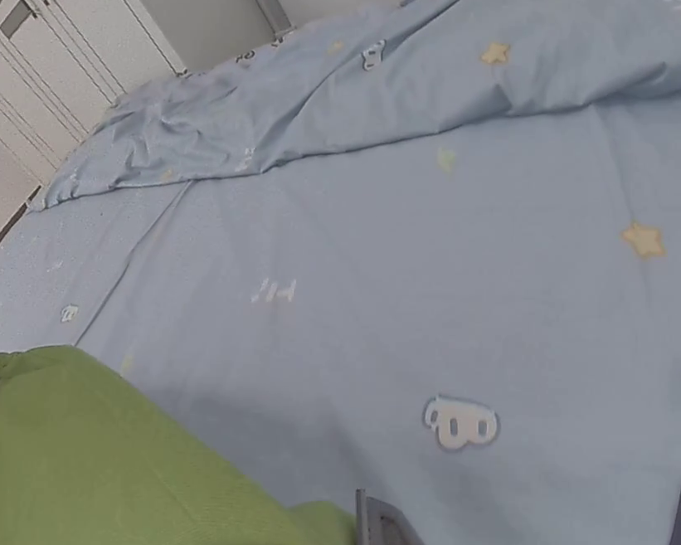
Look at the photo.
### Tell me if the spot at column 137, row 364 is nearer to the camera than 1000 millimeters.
yes

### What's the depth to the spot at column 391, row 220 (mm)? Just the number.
423

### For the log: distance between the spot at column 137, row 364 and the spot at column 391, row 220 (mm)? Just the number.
318

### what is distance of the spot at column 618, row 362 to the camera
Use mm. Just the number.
245

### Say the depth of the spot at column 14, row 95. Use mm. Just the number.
1548

